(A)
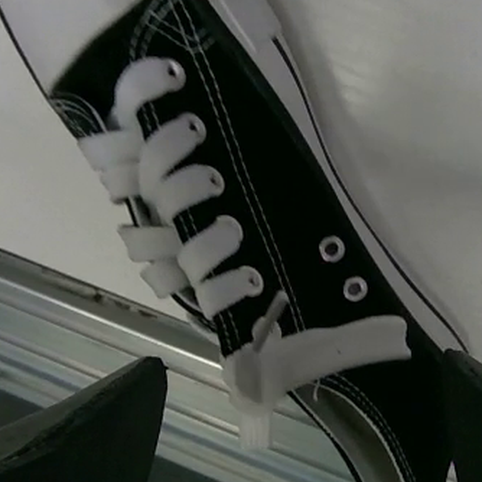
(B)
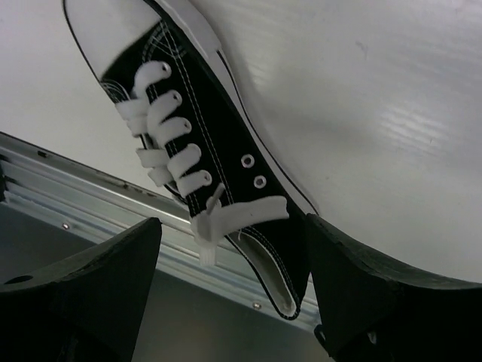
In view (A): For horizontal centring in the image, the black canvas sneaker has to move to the right.
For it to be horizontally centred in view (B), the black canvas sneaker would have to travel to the right.
